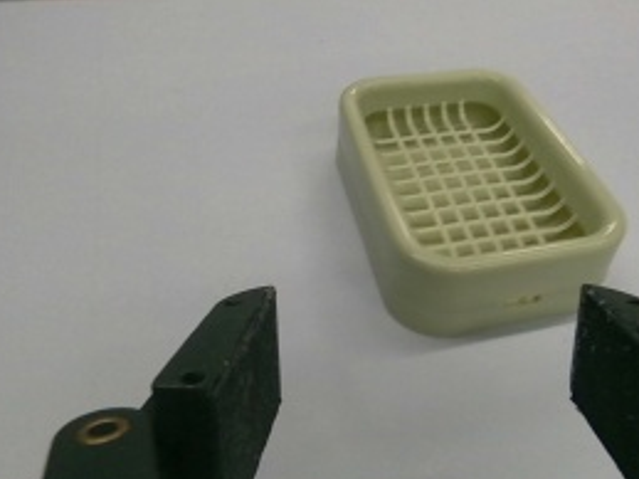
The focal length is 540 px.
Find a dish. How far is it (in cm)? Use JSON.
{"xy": [477, 203], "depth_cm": 21.5}
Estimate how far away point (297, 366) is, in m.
0.184
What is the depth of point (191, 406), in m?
0.070
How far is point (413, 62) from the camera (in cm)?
32.7
